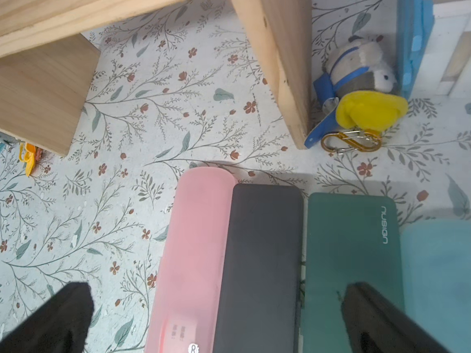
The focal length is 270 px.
To line the gripper up with the pink pencil case at 181,334, it should move 3.5 cm to the left and 17.7 cm down.
